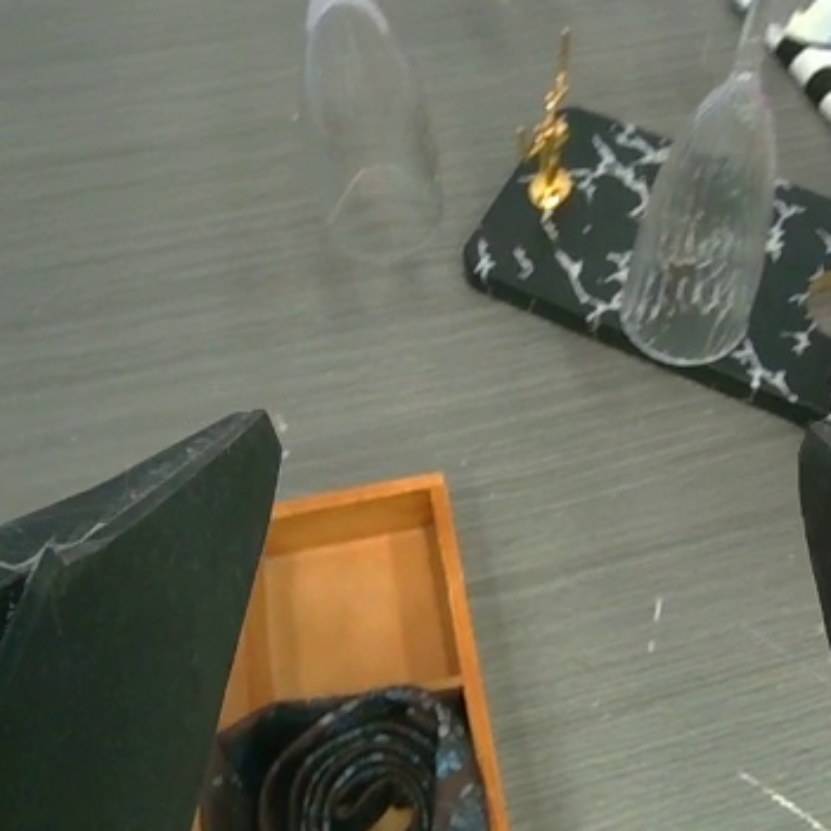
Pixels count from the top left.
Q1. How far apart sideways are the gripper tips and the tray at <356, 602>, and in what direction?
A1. left: 84 mm

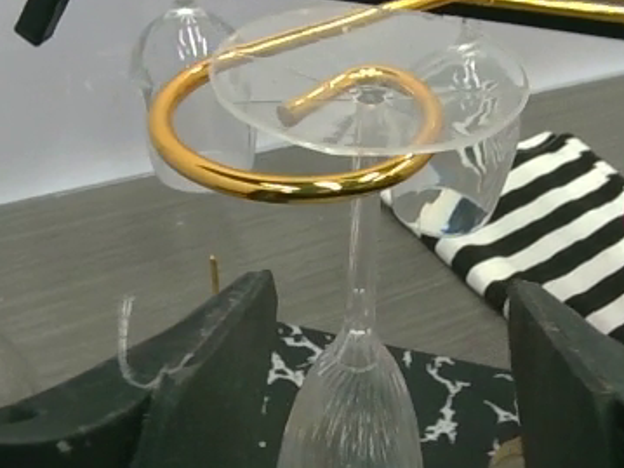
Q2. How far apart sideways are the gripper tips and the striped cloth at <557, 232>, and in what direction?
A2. right: 125 mm

